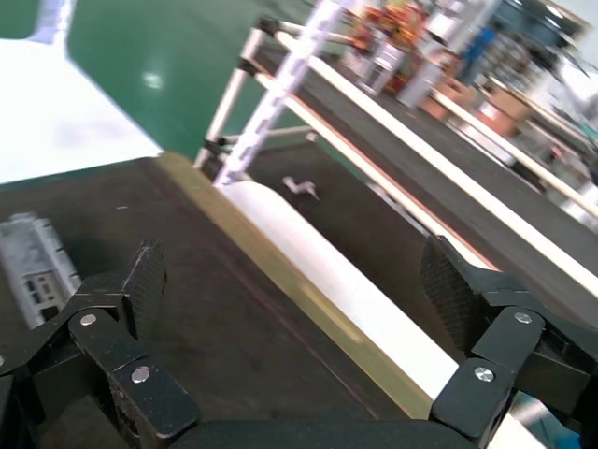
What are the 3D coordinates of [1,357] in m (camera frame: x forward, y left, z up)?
(0.088, 0.069, -0.031)

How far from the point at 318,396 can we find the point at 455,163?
3.135ft

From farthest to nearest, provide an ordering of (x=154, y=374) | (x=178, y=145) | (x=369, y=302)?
(x=178, y=145) → (x=369, y=302) → (x=154, y=374)

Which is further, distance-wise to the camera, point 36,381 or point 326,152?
point 326,152

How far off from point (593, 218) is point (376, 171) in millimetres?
870

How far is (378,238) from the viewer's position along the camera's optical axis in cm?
143.7

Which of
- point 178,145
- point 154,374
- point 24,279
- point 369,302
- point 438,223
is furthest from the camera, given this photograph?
point 178,145

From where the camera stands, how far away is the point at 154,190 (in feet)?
1.363

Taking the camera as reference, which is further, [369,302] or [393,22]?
[393,22]

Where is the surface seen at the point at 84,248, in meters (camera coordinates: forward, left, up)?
(0.328, 0.180, -0.020)

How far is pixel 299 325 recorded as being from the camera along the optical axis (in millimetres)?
380

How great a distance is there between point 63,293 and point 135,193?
0.144m

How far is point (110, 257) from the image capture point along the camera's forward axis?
334 millimetres

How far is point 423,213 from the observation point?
92.7cm

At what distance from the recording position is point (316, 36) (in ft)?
1.644

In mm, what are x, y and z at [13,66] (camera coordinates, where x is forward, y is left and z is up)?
(629, 467, 258)

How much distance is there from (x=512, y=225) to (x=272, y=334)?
2.201ft

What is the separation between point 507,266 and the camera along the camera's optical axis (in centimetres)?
86.8

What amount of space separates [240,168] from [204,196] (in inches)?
6.54

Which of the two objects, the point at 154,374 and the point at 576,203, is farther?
the point at 576,203

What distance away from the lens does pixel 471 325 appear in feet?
0.427

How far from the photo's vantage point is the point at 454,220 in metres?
0.902

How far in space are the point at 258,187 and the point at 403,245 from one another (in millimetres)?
1007
